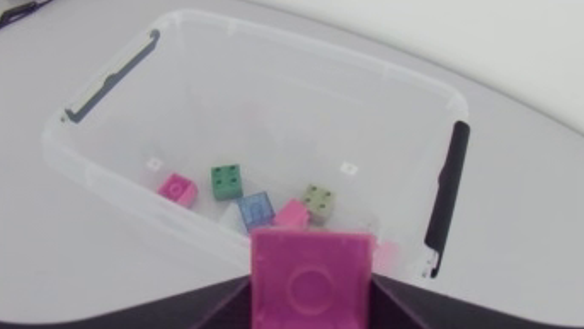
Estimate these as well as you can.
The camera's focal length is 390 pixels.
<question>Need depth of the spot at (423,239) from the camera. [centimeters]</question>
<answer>~20.2 cm.</answer>
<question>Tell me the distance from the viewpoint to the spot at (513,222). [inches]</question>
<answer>~16.1 in.</answer>
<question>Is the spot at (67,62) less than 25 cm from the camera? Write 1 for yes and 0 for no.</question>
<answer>0</answer>
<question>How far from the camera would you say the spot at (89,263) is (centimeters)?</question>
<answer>~36.9 cm.</answer>
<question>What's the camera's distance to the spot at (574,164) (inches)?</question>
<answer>~18.5 in.</answer>
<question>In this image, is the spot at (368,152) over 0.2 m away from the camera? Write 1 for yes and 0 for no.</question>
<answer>1</answer>
